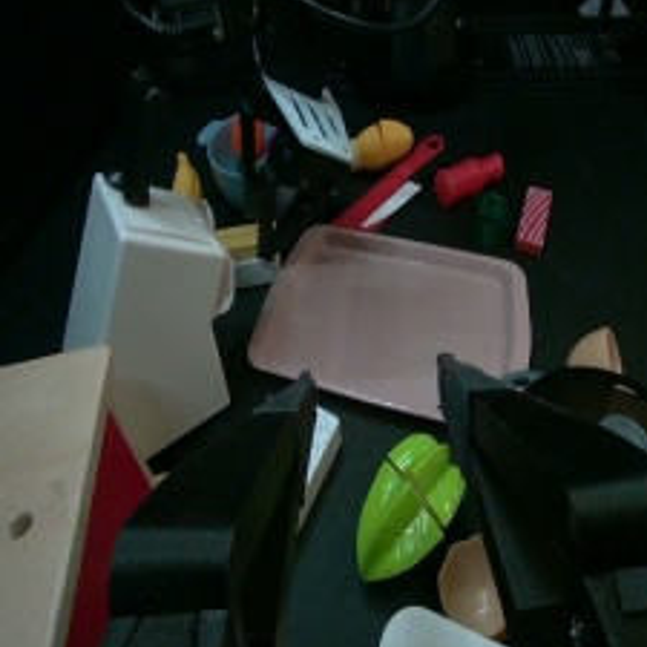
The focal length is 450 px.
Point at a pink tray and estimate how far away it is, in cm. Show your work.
Pixel: (369, 317)
Edges: (270, 287), (526, 355)
Apparent size = sqrt((526 - 270)^2 + (355 - 287)^2) = 265 px
Actual size: about 25.0 cm
Depth = focal length * actual size / apparent size = 450 * 25.0 / 265 = 42.5 cm
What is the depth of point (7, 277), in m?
0.51
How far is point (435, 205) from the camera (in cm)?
53.4
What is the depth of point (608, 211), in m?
0.51
